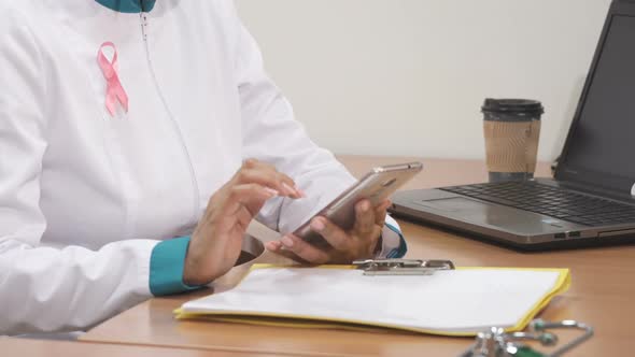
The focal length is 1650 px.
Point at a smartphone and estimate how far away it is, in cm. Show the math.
Location: (356, 194)
Opposite edges: (300, 238), (420, 162)
Apparent size = √((420 - 300)² + (238 - 162)²) = 142 px
Real size ≈ 13.7 cm
Distance from the camera = focal length · real size / apparent size = 1650 · 13.7 / 142 = 159.2 cm
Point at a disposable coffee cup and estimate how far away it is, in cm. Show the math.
Location: (511, 138)
Opposite edges: (510, 180), (512, 99)
Apparent size = √((512 - 510)² + (180 - 99)²) = 81 px
Real size ≈ 10.2 cm
Distance from the camera = focal length · real size / apparent size = 1650 · 10.2 / 81 = 207.8 cm
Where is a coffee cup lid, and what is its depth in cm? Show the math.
Location: (512, 106)
Opposite edges: (481, 106), (544, 108)
Apparent size = √((544 - 481)² + (108 - 106)²) = 63 px
Real size ≈ 7.8 cm
Distance from the camera = focal length · real size / apparent size = 1650 · 7.8 / 63 = 204.3 cm
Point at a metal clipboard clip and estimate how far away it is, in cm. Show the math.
Location: (403, 267)
Opposite edges: (353, 265), (453, 266)
Apparent size = √((453 - 353)² + (266 - 265)²) = 100 px
Real size ≈ 9.5 cm
Distance from the camera = focal length · real size / apparent size = 1650 · 9.5 / 100 = 156.8 cm
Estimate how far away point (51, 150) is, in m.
1.699
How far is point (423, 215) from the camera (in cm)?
185.6
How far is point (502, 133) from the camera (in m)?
2.067
